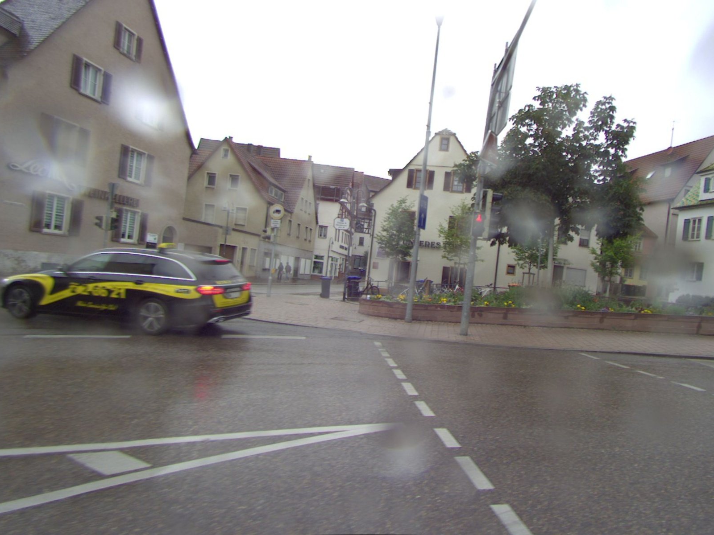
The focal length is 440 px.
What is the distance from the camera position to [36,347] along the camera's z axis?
6.26m

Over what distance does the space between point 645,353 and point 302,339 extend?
21.7 ft

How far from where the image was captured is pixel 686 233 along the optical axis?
110ft

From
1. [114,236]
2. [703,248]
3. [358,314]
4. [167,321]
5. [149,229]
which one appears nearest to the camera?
[167,321]

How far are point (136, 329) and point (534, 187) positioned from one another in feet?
39.8

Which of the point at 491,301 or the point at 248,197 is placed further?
the point at 248,197

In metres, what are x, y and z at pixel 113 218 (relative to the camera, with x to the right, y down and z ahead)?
(-10.97, -2.13, 20.16)

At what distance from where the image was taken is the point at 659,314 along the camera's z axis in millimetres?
11177

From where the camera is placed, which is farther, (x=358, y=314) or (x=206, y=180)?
(x=206, y=180)

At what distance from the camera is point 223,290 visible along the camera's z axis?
295 inches

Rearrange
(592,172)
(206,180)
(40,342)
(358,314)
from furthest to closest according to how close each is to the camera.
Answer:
(206,180)
(592,172)
(358,314)
(40,342)

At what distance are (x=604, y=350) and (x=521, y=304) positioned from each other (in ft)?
12.5

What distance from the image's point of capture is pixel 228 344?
760cm

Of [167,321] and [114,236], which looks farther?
[114,236]

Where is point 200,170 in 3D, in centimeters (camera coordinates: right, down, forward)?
(-1364, -810, 3892)

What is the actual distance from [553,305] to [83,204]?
838 inches

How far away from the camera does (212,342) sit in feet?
23.8

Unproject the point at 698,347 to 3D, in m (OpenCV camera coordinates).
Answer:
(6.97, 1.56, 8.74)

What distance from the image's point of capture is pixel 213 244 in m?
31.8

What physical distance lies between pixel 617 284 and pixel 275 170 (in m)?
31.7

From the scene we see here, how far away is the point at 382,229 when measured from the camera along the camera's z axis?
30.5 metres

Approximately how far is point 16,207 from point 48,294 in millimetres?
13768

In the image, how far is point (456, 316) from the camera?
12163mm
